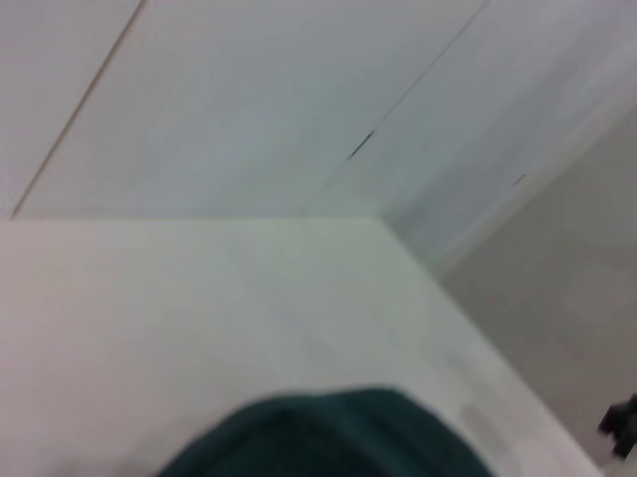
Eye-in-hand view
How far back from the lens is pixel 456,65?
A) 27.7 in B) 19.2 in

A

From the camera's point of view, is pixel 64,195 or pixel 606,136 farther away?
A) pixel 64,195 B) pixel 606,136

B

Can you tell if pixel 441,211 is more than 99 in away from the camera?
A) Yes B) No

B

Please report the distance between the lens and pixel 102,264.
A) 19.0 in B) 12.5 in

A

Distance, pixel 64,195 to pixel 140,424?
A) 39.2 in B) 22.5 in C) 12.9 in D) 7.4 in

D

Of pixel 140,424 and pixel 162,305, which one is farther from the camera?
A) pixel 140,424 B) pixel 162,305

B

